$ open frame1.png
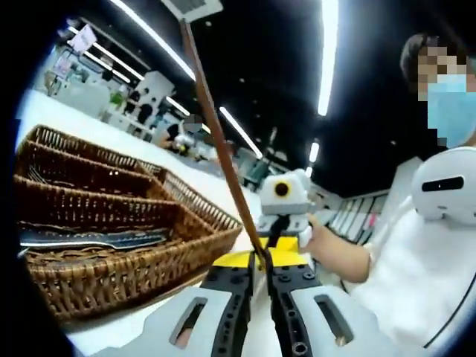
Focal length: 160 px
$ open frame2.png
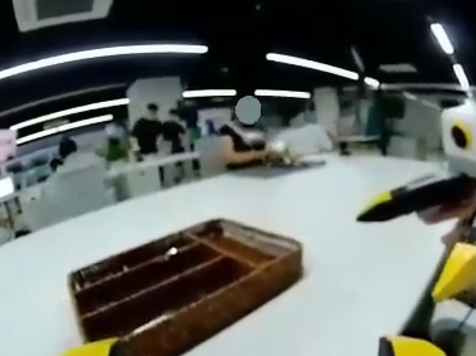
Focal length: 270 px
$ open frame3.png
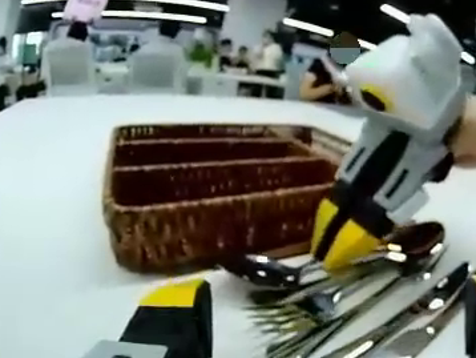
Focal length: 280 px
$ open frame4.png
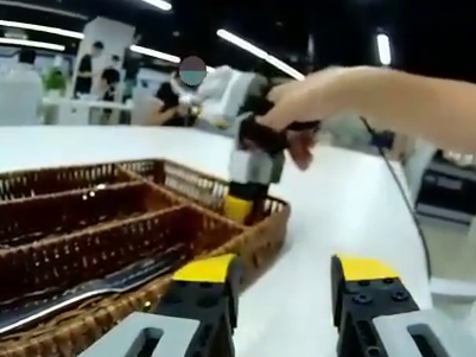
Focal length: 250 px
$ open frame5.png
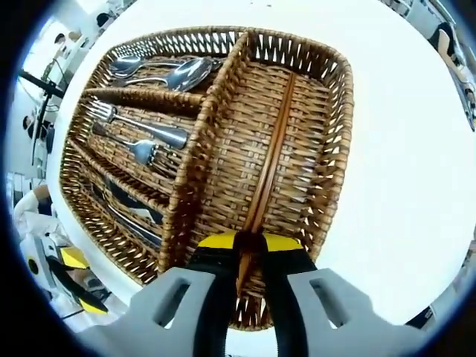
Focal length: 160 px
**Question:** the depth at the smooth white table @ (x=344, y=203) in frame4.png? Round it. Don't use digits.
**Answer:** fifty-one centimetres

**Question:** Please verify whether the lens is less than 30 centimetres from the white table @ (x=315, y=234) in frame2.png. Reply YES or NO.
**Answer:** NO

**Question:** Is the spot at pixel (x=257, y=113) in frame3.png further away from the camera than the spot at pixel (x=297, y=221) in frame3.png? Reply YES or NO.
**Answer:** YES

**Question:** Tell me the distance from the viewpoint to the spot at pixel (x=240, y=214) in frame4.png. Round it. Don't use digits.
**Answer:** twenty-eight centimetres

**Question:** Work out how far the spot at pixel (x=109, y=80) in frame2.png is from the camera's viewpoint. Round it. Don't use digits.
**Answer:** four hundred three centimetres

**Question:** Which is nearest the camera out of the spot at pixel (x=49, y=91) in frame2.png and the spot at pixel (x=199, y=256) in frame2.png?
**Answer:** the spot at pixel (x=199, y=256) in frame2.png

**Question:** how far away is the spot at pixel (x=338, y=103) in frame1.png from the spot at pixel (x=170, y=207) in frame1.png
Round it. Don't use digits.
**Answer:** two hundred eighty-seven centimetres

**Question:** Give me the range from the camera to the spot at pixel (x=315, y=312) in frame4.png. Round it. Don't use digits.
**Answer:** nineteen centimetres

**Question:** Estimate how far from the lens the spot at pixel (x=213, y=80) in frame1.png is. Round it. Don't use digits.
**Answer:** three hundred thirteen centimetres

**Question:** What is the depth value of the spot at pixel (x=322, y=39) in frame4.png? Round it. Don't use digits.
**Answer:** three hundred sixty-three centimetres

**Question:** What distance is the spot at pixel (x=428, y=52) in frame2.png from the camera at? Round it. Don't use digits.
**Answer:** three hundred twenty centimetres

